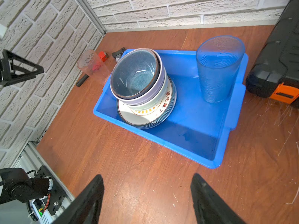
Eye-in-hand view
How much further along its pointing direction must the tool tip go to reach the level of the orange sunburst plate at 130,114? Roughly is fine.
The gripper's remaining advance to be level with the orange sunburst plate at 130,114 is 30 centimeters.
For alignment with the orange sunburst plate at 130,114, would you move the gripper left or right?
In this image, the orange sunburst plate at 130,114 sits on the gripper's left.
